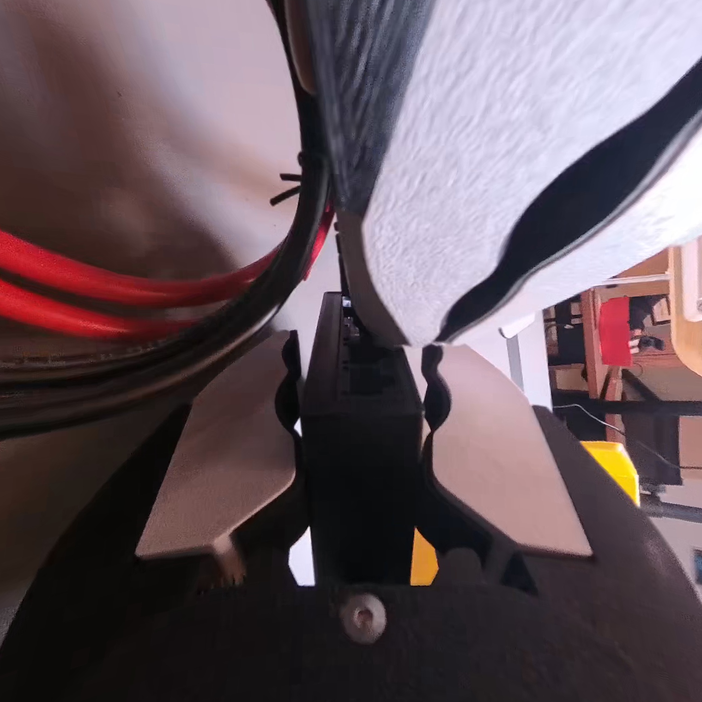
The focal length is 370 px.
### Point (80, 366): less than 10 centimetres from camera?
Yep.

### From the camera, how far is point (449, 288) (cm)?
6.1 centimetres.

### If I'm looking through this camera, how far away is point (27, 207) (cm)?
9.2 centimetres.

